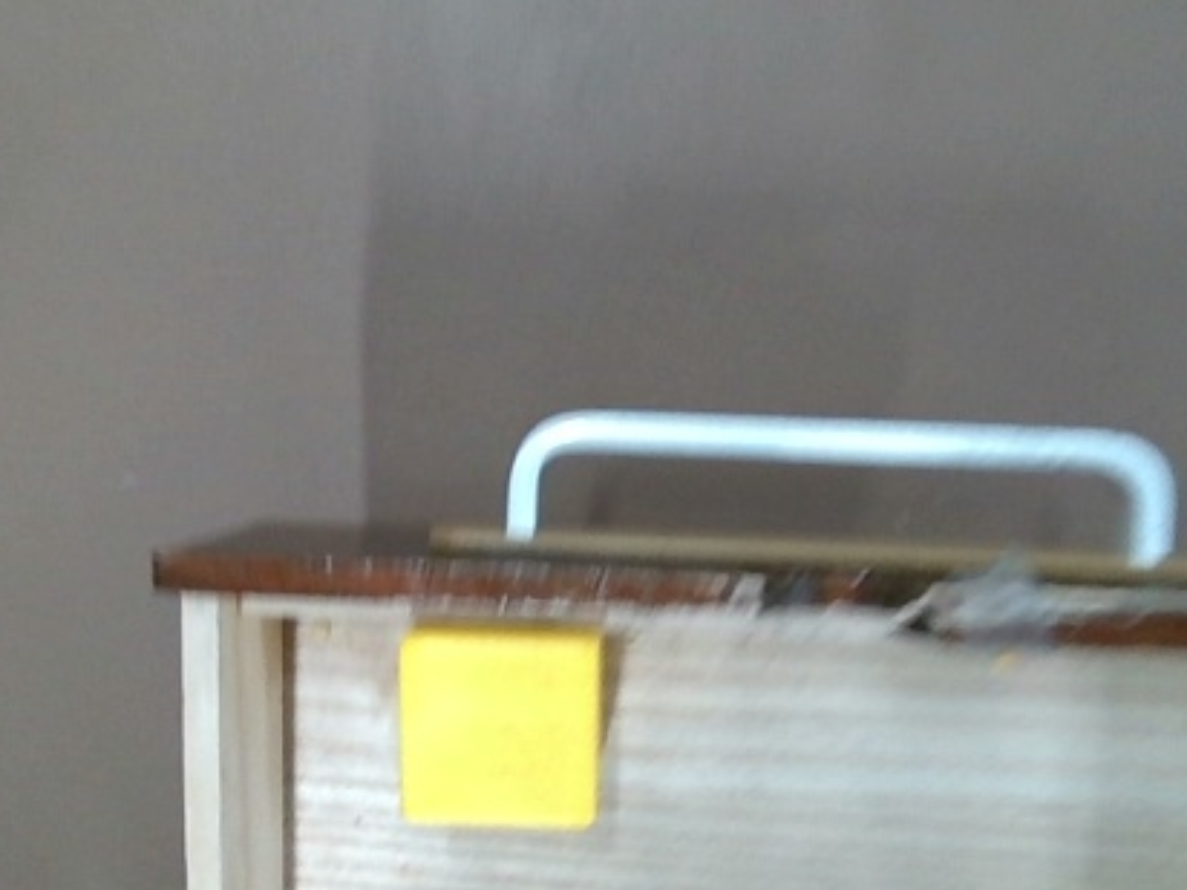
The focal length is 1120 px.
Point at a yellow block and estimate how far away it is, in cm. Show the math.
Pixel: (499, 698)
Edges: (401, 727), (600, 727)
Span in the image = 600 − 401 = 199 px
Actual span ≈ 5.0 cm
Distance from the camera = focal length × actual span / span in the image = 1120 × 5.0 / 199 = 28.1 cm
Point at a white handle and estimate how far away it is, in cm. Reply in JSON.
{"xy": [1127, 459], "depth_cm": 27.7}
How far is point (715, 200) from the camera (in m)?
0.384
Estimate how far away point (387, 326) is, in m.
0.400
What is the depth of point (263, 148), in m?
0.387
